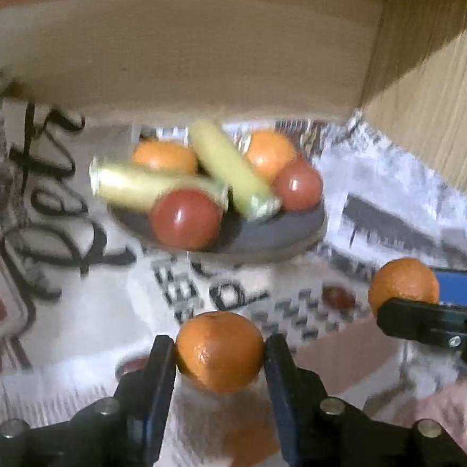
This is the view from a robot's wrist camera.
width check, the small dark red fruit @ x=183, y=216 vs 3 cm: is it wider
yes
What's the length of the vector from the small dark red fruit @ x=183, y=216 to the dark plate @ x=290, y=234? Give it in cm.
10.2 cm
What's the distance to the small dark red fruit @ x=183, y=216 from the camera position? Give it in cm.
20.6 cm
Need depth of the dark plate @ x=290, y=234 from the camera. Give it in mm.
268 mm
